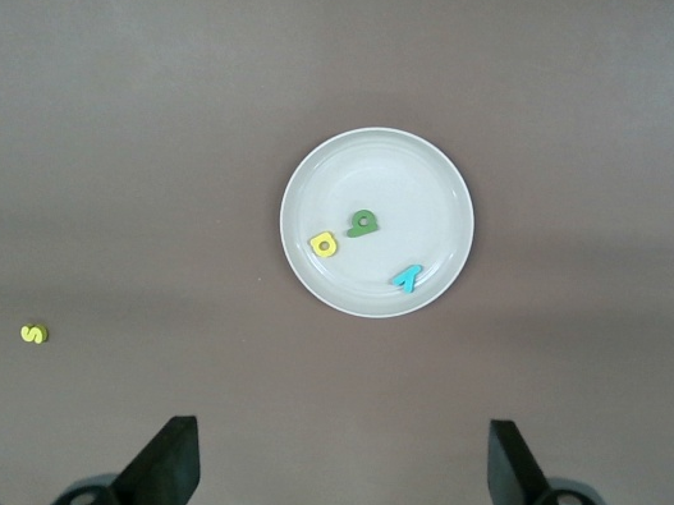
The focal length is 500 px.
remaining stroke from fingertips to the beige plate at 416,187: 36.2 centimetres.
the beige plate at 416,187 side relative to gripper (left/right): Right.
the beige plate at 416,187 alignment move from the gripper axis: Right: 5.1 centimetres, then up: 8.5 centimetres.
